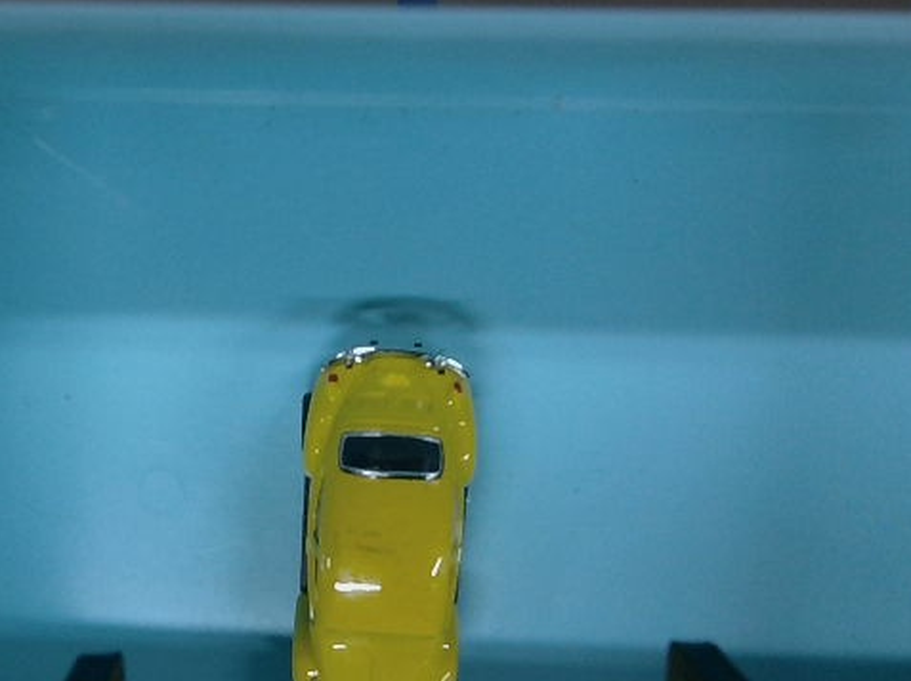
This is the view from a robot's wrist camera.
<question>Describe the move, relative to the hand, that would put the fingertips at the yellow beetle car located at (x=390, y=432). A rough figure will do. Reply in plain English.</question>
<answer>The arm brings its fingertips to the yellow beetle car by translating the gripper 0 centimetres right, 3 centimetres up and 6 centimetres forward.</answer>
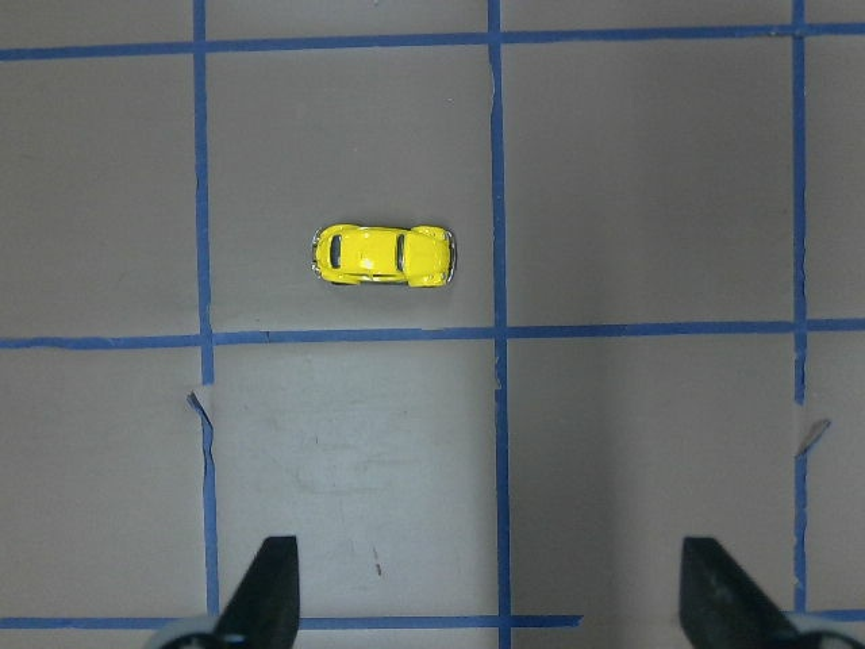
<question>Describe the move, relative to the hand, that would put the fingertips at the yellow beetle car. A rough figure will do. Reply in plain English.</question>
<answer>The arm brings its fingertips to the yellow beetle car by translating the gripper 8 centimetres left, 8 centimetres up and 33 centimetres forward.</answer>
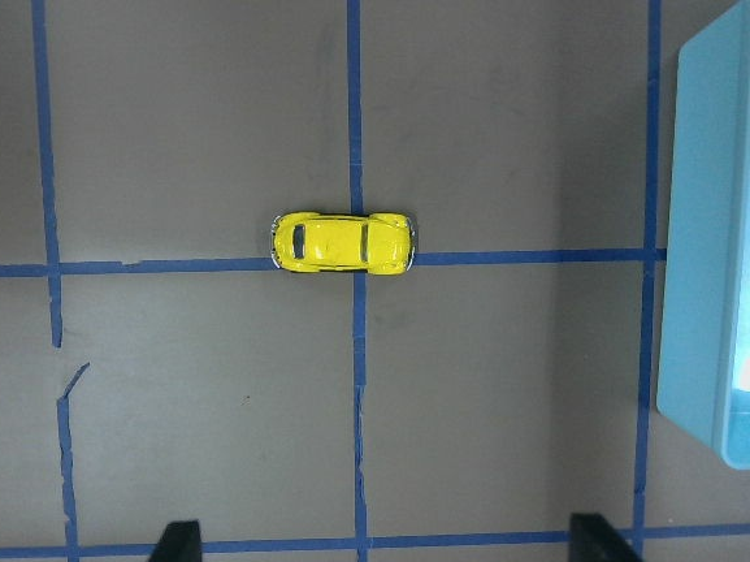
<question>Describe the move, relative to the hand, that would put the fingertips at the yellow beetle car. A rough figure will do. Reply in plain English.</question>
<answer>The arm brings its fingertips to the yellow beetle car by translating the gripper 3 centimetres left, 8 centimetres up and 31 centimetres forward.</answer>
